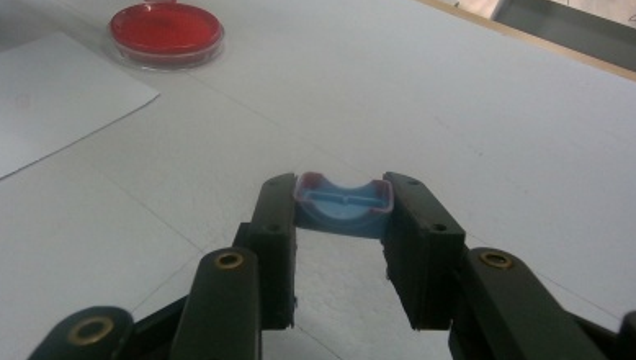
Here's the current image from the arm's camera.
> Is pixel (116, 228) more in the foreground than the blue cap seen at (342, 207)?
no
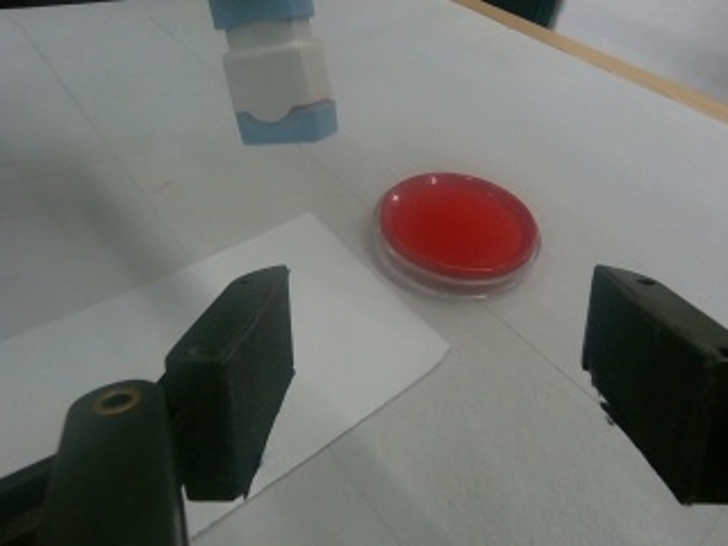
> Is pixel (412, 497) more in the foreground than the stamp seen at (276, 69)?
no
